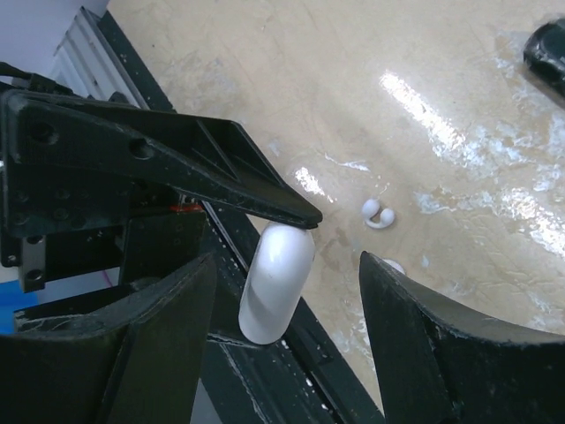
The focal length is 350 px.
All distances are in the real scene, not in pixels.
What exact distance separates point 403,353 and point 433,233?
0.21m

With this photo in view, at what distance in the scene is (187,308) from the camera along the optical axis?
106mm

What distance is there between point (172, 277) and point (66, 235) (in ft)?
0.33

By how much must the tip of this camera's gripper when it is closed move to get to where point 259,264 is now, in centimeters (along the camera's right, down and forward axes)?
(-1.2, 0.3, 0.5)

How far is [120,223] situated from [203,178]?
0.06 m

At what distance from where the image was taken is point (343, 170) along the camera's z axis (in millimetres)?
319

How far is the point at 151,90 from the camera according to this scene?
0.46 meters

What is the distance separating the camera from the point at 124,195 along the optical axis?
6.67 inches

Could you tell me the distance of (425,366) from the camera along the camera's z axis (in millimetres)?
76

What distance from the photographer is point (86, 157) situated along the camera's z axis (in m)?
0.13

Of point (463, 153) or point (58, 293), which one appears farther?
point (58, 293)

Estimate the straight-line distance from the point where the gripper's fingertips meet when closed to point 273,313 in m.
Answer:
0.03

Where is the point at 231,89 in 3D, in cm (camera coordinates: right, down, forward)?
(-6.5, -14.4, 39.2)

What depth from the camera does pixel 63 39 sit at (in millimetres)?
569

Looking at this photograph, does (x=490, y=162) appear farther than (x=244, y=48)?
No

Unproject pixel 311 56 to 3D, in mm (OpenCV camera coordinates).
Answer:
(22, -160, 345)

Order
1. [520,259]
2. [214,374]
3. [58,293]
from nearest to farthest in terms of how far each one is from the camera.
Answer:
[520,259]
[214,374]
[58,293]

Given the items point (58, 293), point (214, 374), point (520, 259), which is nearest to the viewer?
point (520, 259)

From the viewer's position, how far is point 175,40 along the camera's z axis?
1.461 feet

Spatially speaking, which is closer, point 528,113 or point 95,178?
point 95,178

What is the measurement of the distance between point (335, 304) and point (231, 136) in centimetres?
18.9

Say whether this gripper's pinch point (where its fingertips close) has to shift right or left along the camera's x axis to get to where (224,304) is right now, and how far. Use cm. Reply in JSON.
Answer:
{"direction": "left", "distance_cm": 3.5}

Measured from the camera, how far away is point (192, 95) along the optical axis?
1.379 feet

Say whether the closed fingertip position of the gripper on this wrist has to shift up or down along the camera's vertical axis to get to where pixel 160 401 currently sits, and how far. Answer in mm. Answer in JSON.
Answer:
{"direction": "down", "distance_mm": 27}

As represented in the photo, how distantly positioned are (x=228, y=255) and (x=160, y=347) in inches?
11.40

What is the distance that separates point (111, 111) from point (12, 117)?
0.03 metres

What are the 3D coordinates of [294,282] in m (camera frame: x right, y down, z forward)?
(0.002, 0.029, 0.154)
